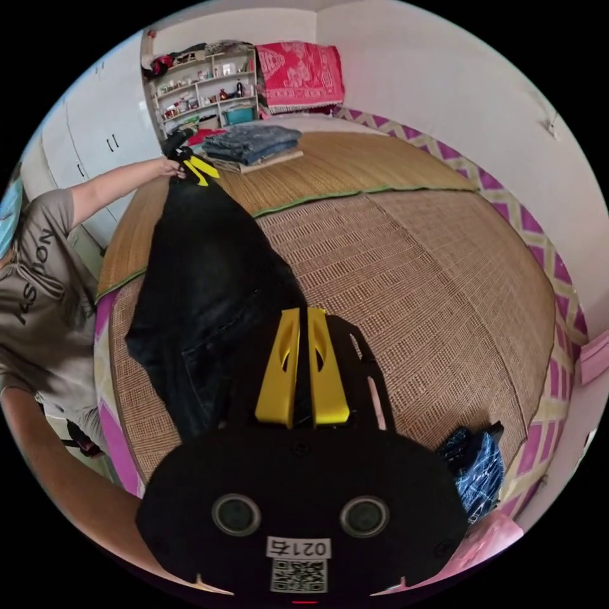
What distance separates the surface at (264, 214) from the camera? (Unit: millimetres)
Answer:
The surface at (264, 214) sits about 551 mm away.
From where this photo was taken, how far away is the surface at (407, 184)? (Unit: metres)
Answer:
Depth: 0.699 m.
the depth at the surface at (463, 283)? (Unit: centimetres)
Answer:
I'd estimate 47.1 cm.
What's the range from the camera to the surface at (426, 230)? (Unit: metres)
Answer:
The depth is 0.561 m.
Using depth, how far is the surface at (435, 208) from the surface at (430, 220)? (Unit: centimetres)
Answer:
Roughly 14.4 cm.
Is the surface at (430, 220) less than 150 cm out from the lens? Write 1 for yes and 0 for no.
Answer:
1
